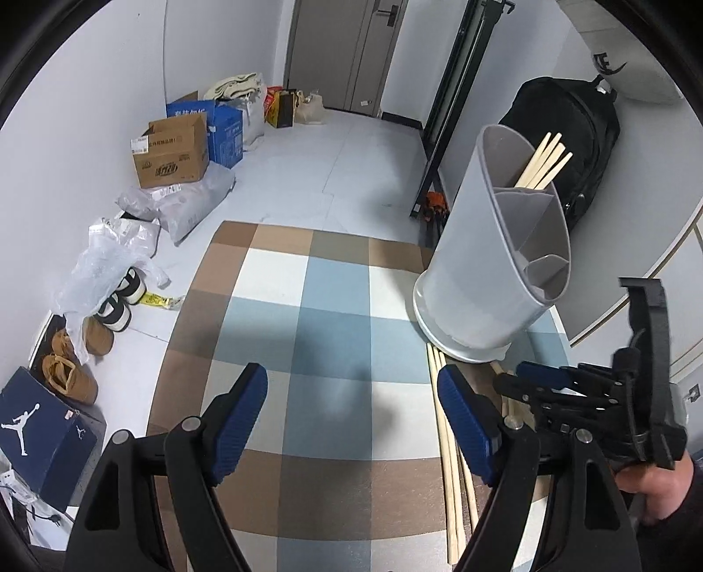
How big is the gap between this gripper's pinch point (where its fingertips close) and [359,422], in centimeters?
7.7

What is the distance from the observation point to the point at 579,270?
1.128ft

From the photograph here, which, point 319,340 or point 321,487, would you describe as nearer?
point 321,487

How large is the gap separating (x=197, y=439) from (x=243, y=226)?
260mm

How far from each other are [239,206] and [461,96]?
880mm

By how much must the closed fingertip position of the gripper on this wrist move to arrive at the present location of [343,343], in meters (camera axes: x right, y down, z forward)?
(-0.006, 0.001, 0.090)

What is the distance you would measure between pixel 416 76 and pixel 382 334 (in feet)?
7.602

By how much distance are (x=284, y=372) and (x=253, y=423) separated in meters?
0.107

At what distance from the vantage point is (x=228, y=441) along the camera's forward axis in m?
0.069

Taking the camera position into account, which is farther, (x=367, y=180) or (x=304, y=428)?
(x=367, y=180)

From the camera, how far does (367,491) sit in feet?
0.501

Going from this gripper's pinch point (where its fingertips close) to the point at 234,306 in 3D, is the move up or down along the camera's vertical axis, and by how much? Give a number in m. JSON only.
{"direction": "up", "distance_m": 0.029}

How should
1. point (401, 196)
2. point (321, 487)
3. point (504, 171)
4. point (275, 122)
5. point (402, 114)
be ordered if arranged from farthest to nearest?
point (402, 114)
point (275, 122)
point (401, 196)
point (504, 171)
point (321, 487)

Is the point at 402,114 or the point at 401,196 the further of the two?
the point at 402,114

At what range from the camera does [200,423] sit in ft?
0.223

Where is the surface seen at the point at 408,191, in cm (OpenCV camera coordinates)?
(27.8, -51.8, 120.8)

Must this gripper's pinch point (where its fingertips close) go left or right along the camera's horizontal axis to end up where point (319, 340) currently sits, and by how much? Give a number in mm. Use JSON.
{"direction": "left", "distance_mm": 26}

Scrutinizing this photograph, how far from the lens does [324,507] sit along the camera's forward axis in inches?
5.56

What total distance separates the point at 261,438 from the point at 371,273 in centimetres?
18.5

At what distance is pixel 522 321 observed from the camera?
16.5cm

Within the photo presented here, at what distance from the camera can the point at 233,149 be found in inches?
40.19

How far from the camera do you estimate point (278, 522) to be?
0.128 m

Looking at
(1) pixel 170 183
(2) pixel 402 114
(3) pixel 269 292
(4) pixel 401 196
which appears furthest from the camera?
(2) pixel 402 114

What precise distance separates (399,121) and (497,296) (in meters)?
2.357

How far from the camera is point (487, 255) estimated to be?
14.8 cm

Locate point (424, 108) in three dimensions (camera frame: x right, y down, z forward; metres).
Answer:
(0.617, -1.607, 1.807)

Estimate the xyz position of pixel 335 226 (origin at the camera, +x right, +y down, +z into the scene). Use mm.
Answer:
(-58, -265, 955)
